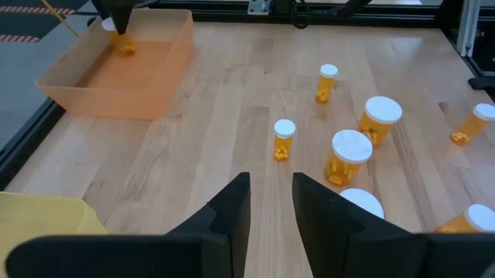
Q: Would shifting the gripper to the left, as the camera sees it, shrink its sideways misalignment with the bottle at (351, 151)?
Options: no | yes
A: no
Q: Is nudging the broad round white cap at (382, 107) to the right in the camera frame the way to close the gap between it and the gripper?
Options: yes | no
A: no
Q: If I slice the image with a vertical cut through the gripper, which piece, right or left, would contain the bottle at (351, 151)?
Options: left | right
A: right
